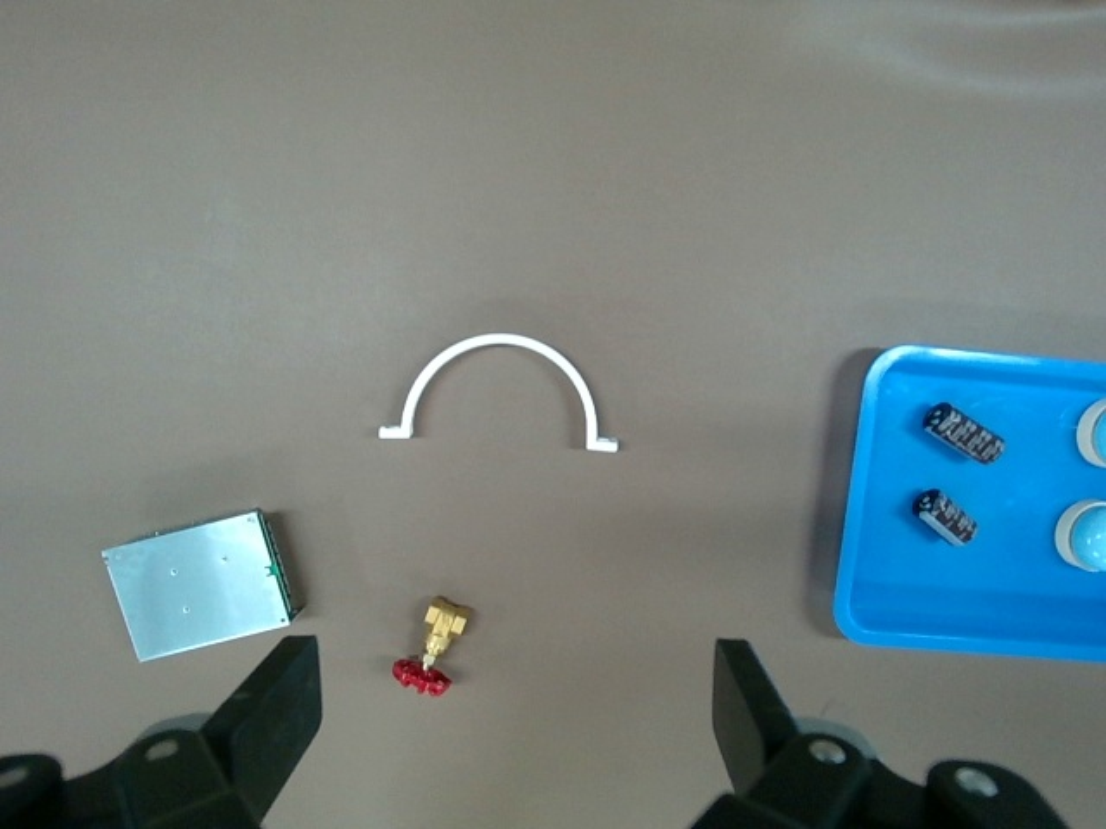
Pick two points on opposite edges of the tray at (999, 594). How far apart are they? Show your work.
Real size ≈ 26.1 cm
Edges: (968, 650), (989, 353)
Size in pixels = √((989 − 968)² + (650 − 353)²) = 298 px
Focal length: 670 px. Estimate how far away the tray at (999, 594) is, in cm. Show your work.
Distance from the camera = focal length × real size / size in pixels = 670 × 26.1 / 298 = 58.7 cm
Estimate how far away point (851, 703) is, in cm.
61.9
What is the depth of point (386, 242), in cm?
55.9
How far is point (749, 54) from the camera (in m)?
0.56
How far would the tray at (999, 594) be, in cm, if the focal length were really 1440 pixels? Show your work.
Distance from the camera = focal length × real size / size in pixels = 1440 × 26.1 / 298 = 126.1 cm
